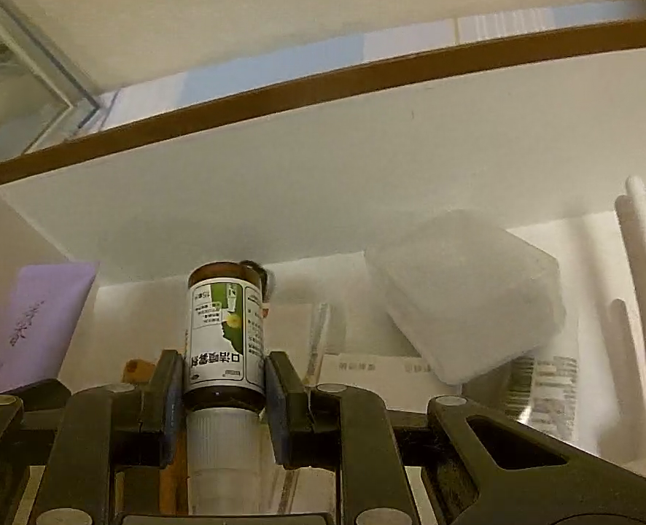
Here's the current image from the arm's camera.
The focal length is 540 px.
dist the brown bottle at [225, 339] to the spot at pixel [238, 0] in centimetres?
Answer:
Approximately 31.7 cm.
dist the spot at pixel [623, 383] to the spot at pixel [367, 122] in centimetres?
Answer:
Approximately 15.3 cm.
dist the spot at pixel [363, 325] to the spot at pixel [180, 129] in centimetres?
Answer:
Approximately 12.4 cm.
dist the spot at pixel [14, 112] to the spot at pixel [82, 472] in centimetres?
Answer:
Approximately 39.4 cm.
